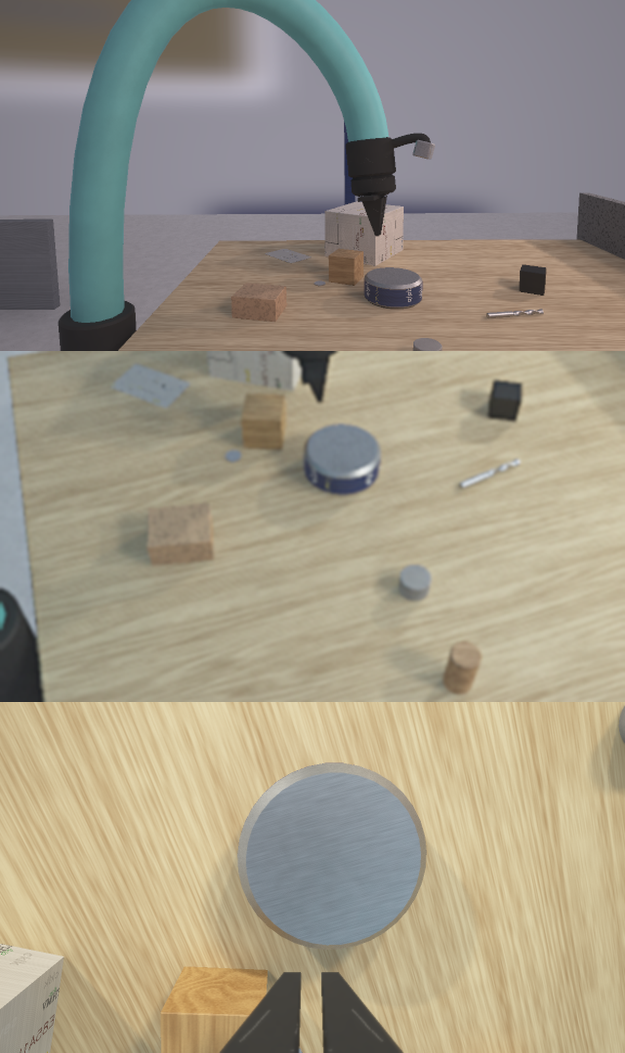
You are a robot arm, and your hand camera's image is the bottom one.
[INFO] true distance the can at (x=331, y=856) to the cube at (x=209, y=1007) (centimeters): 9
[INFO] the can at (x=331, y=856) depth estimate (centimeters): 18
[INFO] the cube at (x=209, y=1007) camera depth (centimeters): 18
[INFO] the spot at pixel (x=419, y=993) compared to the spot at pixel (x=364, y=886), nearer: spot at pixel (x=364, y=886)
[INFO] proximity winner the spot at pixel (x=294, y=903) vs the spot at pixel (x=438, y=790): spot at pixel (x=294, y=903)
[INFO] the spot at pixel (x=24, y=804) camera range (centimeters): 19
